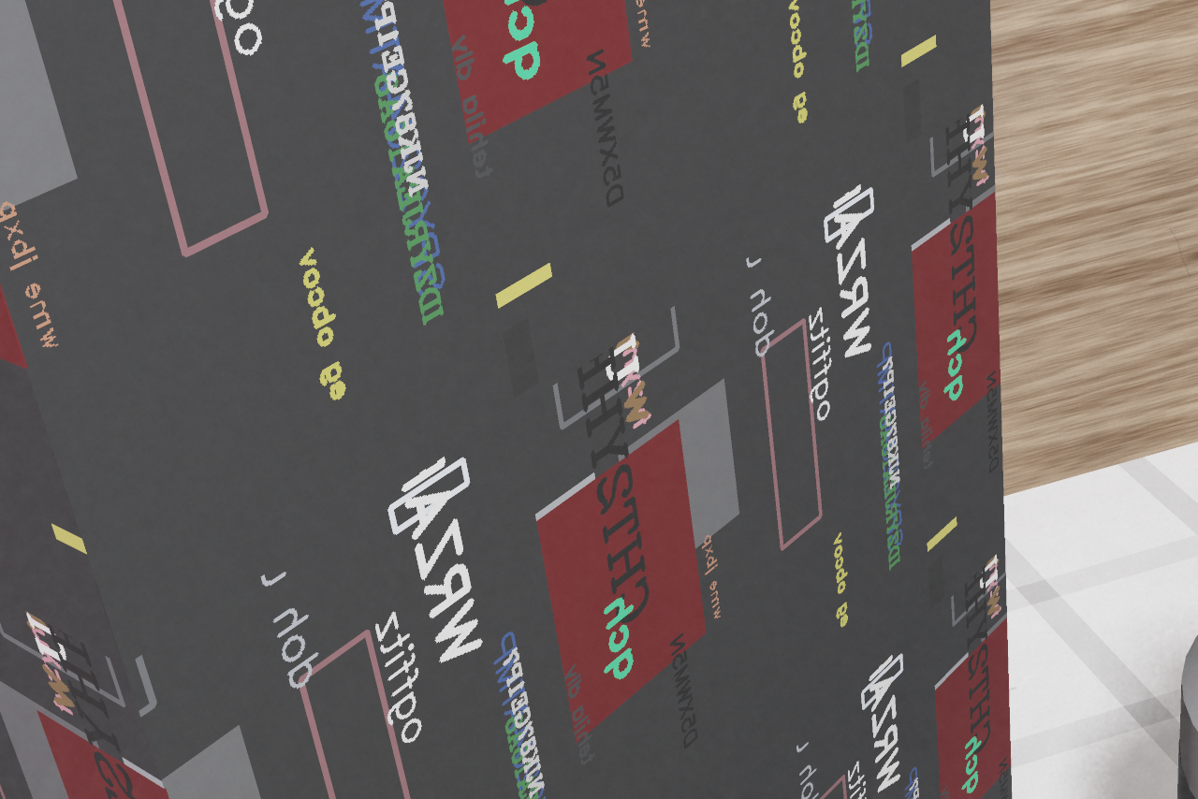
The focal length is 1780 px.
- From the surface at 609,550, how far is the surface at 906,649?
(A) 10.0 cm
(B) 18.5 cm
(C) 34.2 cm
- A
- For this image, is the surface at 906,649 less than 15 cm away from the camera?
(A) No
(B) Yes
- A
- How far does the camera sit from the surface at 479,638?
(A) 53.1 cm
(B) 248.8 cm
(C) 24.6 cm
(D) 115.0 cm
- C
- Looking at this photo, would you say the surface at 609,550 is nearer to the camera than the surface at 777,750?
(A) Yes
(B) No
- A
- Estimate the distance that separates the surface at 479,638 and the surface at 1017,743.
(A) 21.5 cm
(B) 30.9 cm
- A
